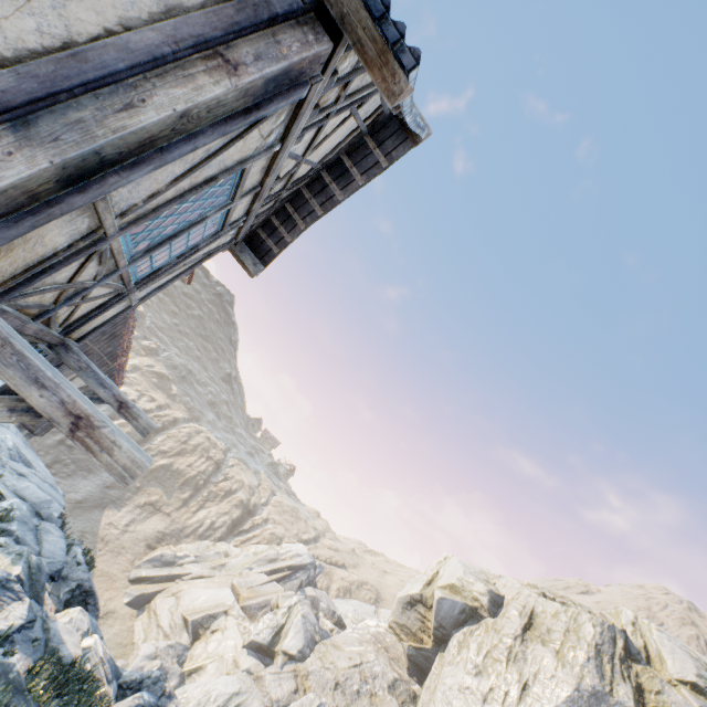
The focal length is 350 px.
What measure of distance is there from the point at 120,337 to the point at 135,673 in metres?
12.2

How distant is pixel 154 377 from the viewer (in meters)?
57.8

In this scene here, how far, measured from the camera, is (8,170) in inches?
67.5

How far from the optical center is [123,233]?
9.46ft

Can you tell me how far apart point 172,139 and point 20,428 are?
60.4 ft

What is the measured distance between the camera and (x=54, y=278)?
2.85m

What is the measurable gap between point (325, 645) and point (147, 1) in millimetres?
35226

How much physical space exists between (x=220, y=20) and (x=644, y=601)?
9843 centimetres

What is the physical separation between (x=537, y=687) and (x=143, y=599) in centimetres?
2842

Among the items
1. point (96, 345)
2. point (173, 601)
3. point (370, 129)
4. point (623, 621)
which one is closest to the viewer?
point (370, 129)

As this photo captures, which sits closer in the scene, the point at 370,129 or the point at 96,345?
the point at 370,129

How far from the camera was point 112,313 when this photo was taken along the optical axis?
4.80 metres

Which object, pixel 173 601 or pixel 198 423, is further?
pixel 198 423

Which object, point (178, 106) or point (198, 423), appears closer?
point (178, 106)

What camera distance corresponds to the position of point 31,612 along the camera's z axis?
19.9 feet

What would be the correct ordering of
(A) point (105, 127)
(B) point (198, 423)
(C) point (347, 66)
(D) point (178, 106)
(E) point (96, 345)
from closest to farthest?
(A) point (105, 127), (D) point (178, 106), (C) point (347, 66), (E) point (96, 345), (B) point (198, 423)

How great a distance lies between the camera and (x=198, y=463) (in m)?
48.8

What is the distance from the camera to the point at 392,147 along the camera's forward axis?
19.3ft

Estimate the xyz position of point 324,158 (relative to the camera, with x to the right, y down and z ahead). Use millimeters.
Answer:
(-448, -2984, 5410)

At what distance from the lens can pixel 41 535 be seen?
873cm

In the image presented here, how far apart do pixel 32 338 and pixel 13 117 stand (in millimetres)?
2807

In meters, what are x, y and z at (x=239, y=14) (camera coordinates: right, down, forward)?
(-0.73, -2.16, 2.25)

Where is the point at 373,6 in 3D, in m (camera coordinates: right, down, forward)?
(0.14, -2.30, 2.34)
